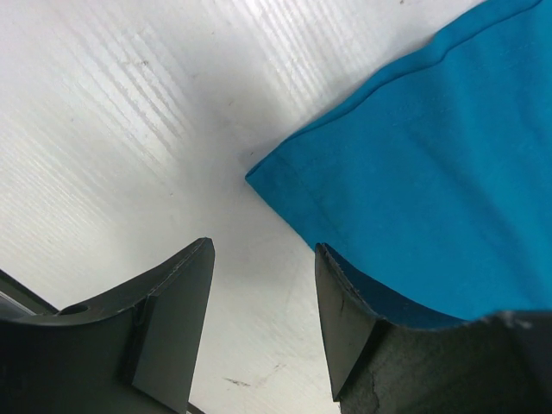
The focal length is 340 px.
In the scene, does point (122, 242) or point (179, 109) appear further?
point (122, 242)

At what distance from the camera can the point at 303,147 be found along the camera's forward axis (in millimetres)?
159

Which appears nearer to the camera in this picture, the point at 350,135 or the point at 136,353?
the point at 136,353

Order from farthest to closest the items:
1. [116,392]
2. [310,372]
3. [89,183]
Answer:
[310,372] > [89,183] > [116,392]

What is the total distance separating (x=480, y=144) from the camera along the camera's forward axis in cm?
16.7

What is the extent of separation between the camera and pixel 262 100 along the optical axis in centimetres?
15.0

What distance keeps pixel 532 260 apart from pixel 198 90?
21.2 centimetres

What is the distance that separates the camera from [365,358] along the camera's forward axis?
6.8 cm

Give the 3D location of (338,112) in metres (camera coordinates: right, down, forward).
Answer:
(0.029, -0.045, 0.154)

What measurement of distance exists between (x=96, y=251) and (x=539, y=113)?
232 mm

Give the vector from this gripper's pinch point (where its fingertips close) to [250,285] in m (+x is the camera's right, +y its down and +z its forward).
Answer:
(-0.008, 0.025, 0.042)

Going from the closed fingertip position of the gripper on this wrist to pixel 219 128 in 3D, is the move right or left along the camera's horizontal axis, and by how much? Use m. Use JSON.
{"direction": "left", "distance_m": 0.020}

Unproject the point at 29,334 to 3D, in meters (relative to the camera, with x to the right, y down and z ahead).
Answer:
(-0.031, 0.016, 0.043)

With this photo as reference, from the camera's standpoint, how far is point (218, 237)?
0.18m

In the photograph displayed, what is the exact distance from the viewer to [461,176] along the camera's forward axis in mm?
174

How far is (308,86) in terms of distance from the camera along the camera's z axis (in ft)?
0.49

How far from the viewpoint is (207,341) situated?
0.21 m

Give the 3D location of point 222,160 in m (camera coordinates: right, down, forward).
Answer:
(-0.024, -0.024, 0.160)

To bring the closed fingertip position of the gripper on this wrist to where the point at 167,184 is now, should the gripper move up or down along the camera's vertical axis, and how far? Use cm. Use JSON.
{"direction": "up", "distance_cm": 3.0}

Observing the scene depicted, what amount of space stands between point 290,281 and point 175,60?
126 mm

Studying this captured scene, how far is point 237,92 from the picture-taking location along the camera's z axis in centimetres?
14.7

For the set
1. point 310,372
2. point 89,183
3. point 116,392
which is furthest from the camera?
point 310,372

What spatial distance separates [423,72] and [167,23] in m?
0.11

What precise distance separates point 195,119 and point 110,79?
38mm

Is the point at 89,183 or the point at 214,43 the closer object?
the point at 214,43

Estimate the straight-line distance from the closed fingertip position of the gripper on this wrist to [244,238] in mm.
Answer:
31

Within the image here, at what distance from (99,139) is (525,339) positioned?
0.16 metres
